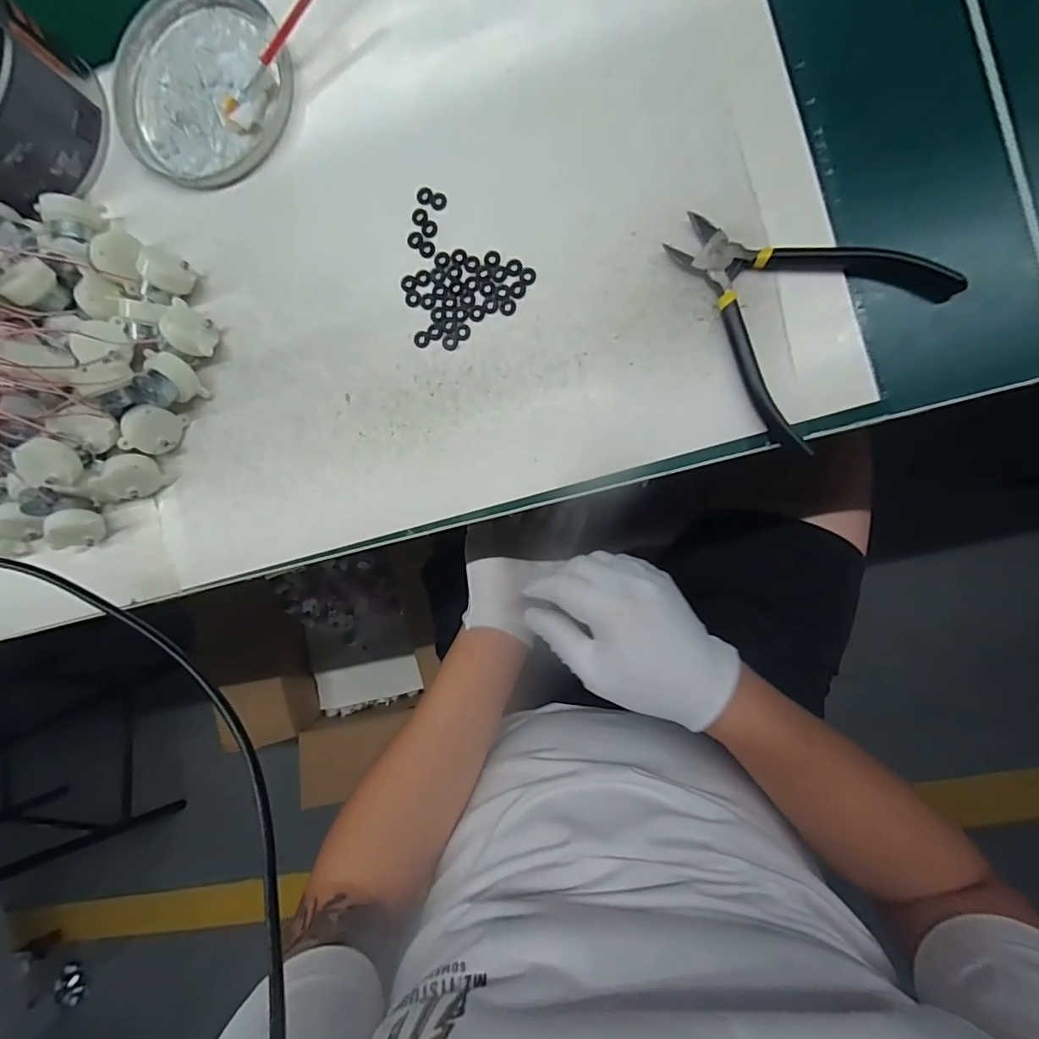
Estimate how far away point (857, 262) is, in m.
0.268
